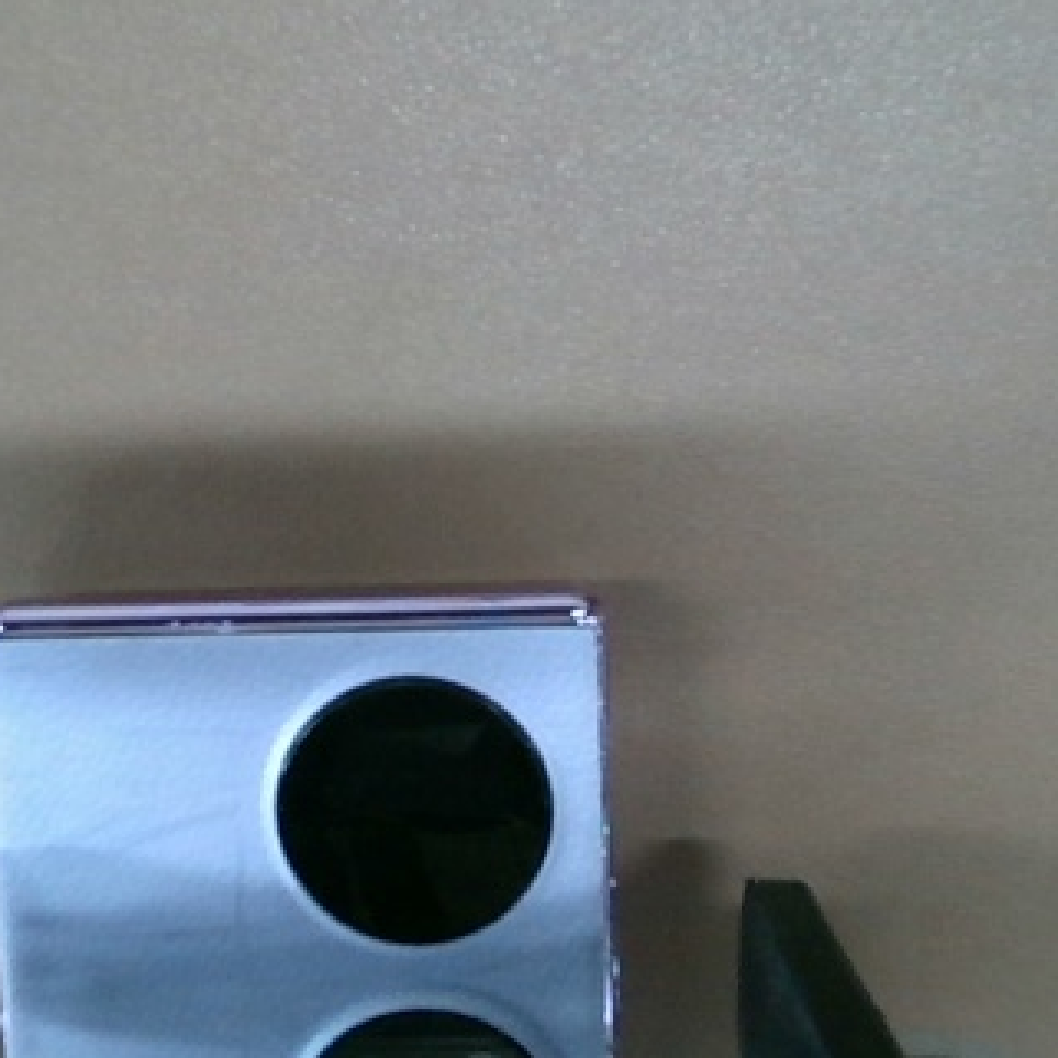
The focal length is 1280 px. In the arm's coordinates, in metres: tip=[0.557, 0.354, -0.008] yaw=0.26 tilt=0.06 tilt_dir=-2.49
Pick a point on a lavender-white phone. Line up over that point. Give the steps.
Lavender-white phone: at (298, 901)
Going straight down, the gripper lands at: (368, 906)
Offset right in the picture: about -0.006 m
Offset up in the picture: about 0.010 m
Picture right, in the arm's axes = (cos(yaw), sin(yaw)) = (cos(0.26), sin(0.26)) = (0.966, 0.257)
Picture up, in the arm's axes = (-sin(yaw), cos(yaw)) = (-0.257, 0.966)
Move = offset right * picture right + offset up * picture up = -0.006 * (0.966, 0.257) + 0.010 * (-0.257, 0.966) = (-0.008, 0.008) m
Target = tip + move = (0.557, 0.354) + (-0.008, 0.008) = (0.549, 0.362) m
Length of the move = sqrt((-0.008)^2 + 0.008^2) = 0.011 m
Lined up already (within 0.02 m)? 0.011 < 0.02, so yes
